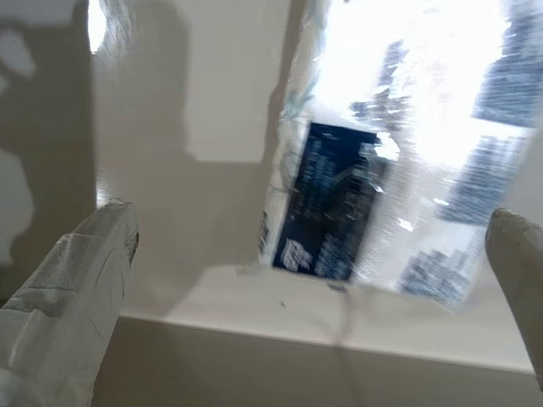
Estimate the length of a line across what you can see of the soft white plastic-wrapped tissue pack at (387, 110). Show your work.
True span ≈ 10.4 cm
Endpoints: (287, 88), (528, 141)
Apparent span = √((528 - 287)² + (141 - 88)²) = 247 px
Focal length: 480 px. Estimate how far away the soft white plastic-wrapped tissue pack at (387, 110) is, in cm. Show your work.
Depth = focal length × true span / apparent span = 480 × 10.4 / 247 = 20.2 cm
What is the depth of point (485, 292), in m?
0.262
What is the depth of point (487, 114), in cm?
19.0
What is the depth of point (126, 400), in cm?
23.5
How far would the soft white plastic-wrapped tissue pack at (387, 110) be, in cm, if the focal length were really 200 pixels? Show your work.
Depth = focal length × true span / apparent span = 200 × 10.4 / 247 = 8.4 cm
